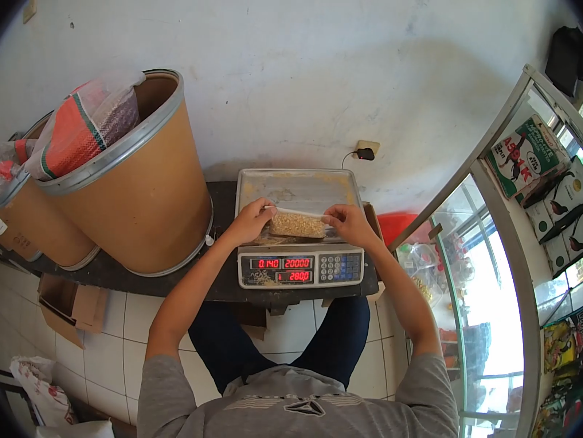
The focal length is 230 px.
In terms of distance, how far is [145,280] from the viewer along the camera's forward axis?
0.548 metres

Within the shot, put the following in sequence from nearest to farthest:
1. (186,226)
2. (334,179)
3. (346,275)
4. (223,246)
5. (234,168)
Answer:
(223,246)
(186,226)
(346,275)
(334,179)
(234,168)

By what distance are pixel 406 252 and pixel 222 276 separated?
2.567 feet

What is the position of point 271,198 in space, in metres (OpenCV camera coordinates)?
(-0.053, -0.054, 0.599)

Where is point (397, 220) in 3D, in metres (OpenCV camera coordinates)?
(0.549, 0.009, 1.075)

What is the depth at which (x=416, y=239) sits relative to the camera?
0.948m

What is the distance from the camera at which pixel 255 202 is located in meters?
0.482

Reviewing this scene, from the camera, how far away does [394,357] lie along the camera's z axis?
2.598 feet

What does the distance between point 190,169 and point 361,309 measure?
0.655 meters

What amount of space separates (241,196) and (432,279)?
868mm

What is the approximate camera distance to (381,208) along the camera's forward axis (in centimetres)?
103.9

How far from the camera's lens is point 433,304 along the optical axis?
73.4 cm

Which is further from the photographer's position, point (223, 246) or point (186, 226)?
point (186, 226)

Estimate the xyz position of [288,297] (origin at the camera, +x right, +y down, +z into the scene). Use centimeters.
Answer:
(-1.0, 21.4, 58.6)

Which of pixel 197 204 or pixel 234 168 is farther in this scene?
pixel 234 168

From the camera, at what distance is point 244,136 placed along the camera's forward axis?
0.640m

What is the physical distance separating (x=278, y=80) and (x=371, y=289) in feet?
2.050

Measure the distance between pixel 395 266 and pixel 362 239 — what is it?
0.091 meters

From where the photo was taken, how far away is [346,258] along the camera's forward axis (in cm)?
56.6

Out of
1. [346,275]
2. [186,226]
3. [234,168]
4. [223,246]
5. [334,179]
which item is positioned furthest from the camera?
[234,168]

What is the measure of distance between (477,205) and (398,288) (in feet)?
2.401

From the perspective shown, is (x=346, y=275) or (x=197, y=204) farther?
(x=346, y=275)

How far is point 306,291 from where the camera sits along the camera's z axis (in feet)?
1.896
